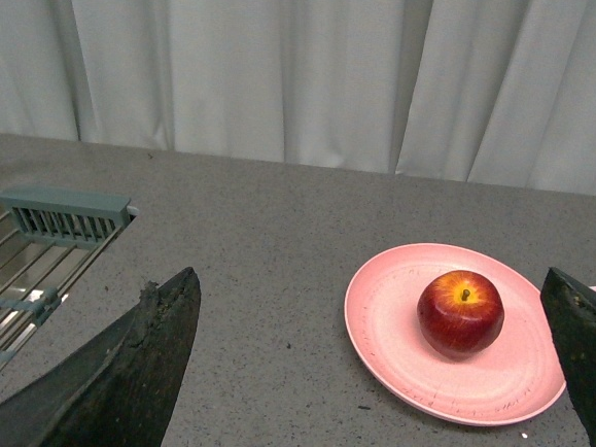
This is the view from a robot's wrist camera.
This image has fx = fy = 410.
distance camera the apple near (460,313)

That's 0.375 m.

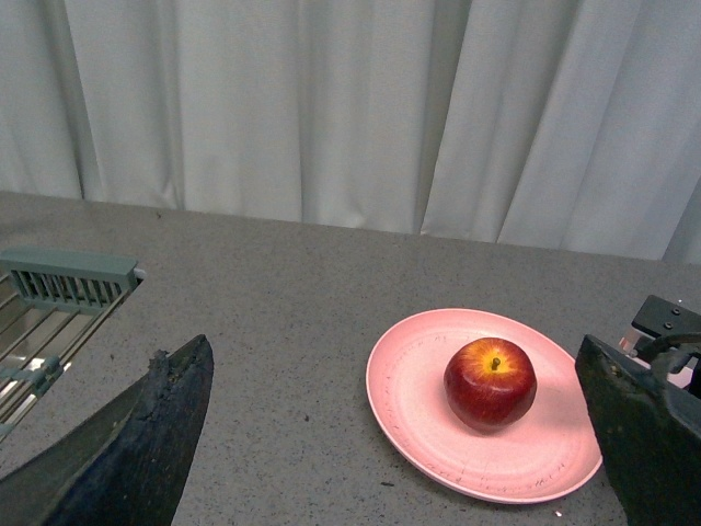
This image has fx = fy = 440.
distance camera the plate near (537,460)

That's 0.388 m.

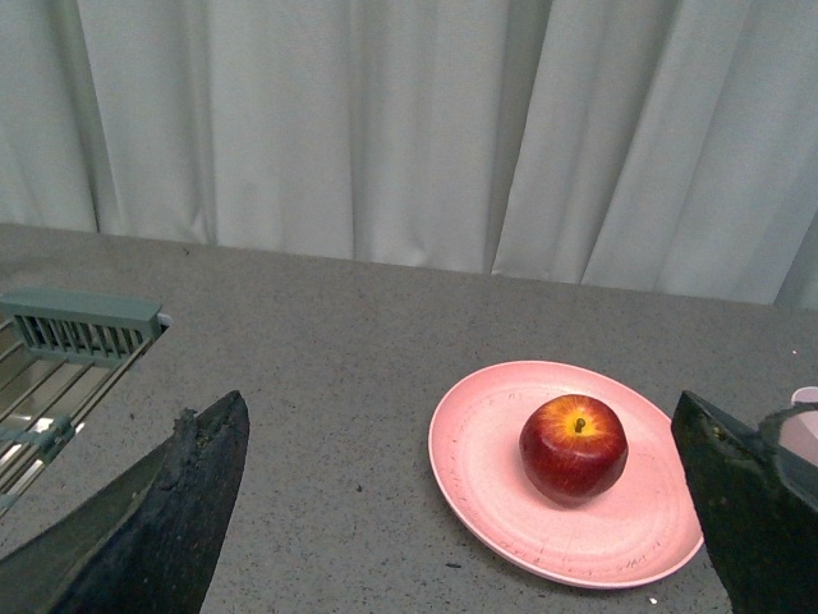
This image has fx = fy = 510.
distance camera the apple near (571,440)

That's 0.378 m.

